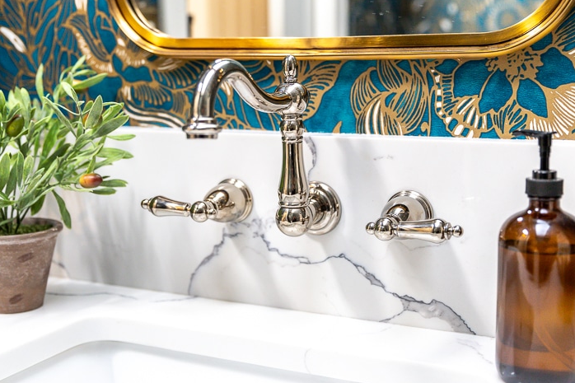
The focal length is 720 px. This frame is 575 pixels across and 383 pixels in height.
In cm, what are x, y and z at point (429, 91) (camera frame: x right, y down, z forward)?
(17, -12, 88)

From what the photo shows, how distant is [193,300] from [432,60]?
465mm

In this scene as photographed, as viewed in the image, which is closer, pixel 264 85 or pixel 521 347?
pixel 521 347

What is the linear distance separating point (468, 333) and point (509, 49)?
13.3 inches

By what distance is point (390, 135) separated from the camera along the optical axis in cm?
90

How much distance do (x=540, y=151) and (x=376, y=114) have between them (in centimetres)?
25

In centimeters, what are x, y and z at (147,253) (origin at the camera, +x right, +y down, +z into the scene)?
(-21, 9, 106)

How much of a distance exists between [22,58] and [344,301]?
0.64m

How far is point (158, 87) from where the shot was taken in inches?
41.1

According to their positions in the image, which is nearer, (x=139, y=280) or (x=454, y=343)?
(x=454, y=343)

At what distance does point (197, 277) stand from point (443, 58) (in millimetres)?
457

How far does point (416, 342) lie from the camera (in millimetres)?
859

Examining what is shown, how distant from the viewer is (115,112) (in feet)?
3.07

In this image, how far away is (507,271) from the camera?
0.72 m

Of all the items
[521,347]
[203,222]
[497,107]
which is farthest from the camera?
[203,222]

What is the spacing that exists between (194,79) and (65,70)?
0.21 m

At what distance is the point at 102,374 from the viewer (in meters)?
0.95

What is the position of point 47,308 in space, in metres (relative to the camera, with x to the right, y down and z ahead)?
(-0.33, 0.16, 0.99)

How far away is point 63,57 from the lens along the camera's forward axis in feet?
3.63

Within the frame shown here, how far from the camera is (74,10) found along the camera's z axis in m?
1.08

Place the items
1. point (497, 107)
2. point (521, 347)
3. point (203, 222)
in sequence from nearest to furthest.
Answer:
point (521, 347)
point (497, 107)
point (203, 222)

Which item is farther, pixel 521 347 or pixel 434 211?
pixel 434 211

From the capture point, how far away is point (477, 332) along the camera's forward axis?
876mm
